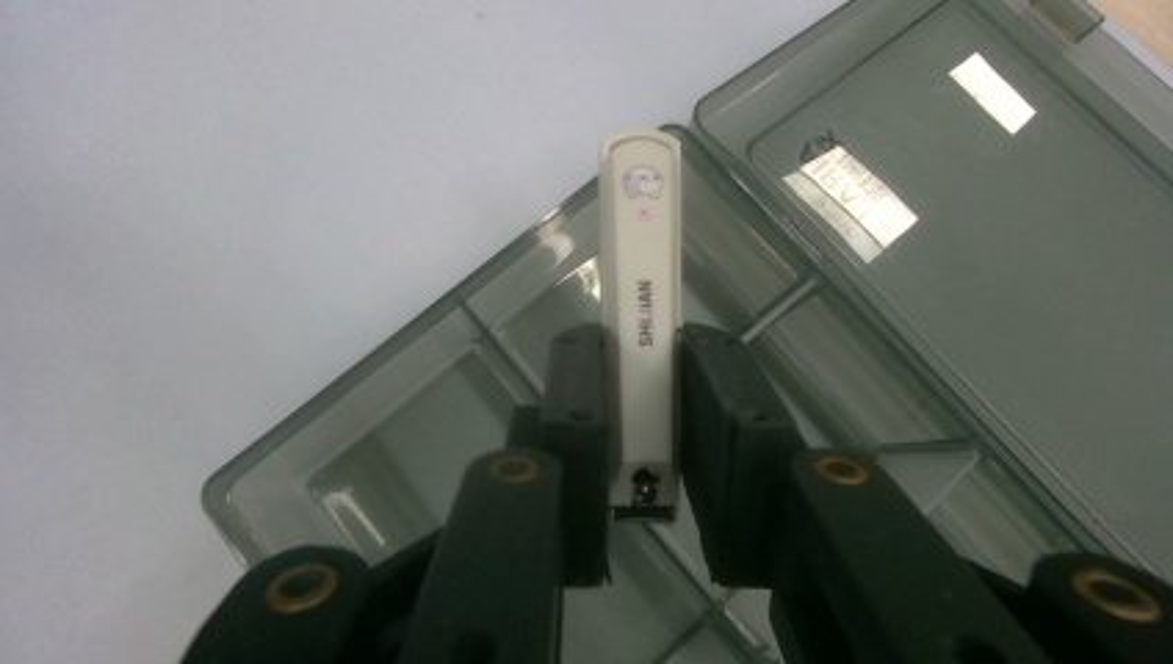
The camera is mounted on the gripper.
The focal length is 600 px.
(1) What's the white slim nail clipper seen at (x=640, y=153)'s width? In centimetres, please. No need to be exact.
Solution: I'd say 1 centimeter.
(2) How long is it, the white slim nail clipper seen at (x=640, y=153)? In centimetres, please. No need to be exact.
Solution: About 6 centimeters, I think.
